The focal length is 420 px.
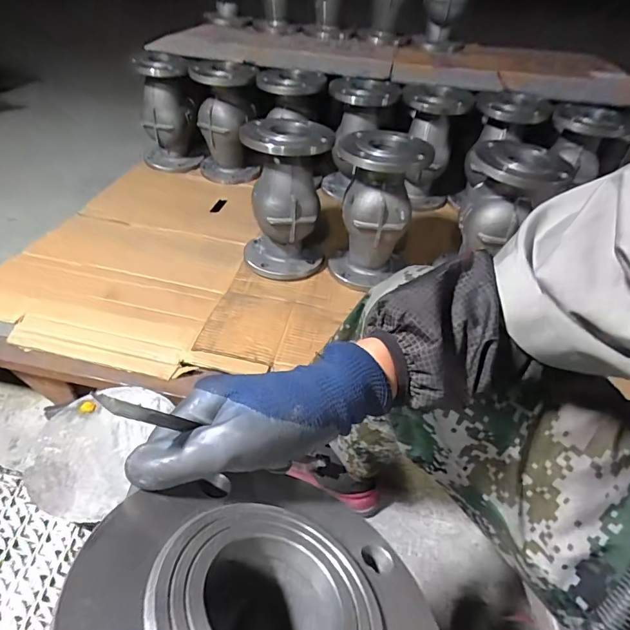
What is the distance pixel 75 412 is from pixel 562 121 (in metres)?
1.12

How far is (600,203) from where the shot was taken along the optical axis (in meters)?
0.27

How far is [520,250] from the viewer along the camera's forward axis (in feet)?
0.97

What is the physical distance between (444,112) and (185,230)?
0.68m

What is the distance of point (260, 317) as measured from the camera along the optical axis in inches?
31.20

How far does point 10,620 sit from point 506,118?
1175mm

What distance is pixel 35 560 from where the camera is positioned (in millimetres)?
444

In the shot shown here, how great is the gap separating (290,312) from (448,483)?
468 mm

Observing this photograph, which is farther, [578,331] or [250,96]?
[250,96]

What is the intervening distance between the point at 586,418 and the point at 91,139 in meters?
1.86

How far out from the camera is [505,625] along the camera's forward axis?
568mm

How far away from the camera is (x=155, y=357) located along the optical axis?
0.72m

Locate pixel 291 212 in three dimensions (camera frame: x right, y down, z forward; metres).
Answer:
(-0.045, -0.198, 0.811)

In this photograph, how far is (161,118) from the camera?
1116 millimetres

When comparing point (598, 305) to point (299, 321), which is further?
point (299, 321)

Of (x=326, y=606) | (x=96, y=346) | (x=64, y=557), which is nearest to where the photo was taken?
(x=326, y=606)

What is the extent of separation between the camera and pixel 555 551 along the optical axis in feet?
1.16

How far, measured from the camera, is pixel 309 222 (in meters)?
0.84

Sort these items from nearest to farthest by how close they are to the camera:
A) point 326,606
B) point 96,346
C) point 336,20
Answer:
point 326,606 → point 96,346 → point 336,20

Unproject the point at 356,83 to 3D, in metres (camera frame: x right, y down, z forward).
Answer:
(0.105, -0.584, 1.063)

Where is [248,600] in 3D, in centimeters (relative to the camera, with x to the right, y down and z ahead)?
(-4.0, 17.1, 25.3)

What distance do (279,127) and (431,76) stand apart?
55.3cm
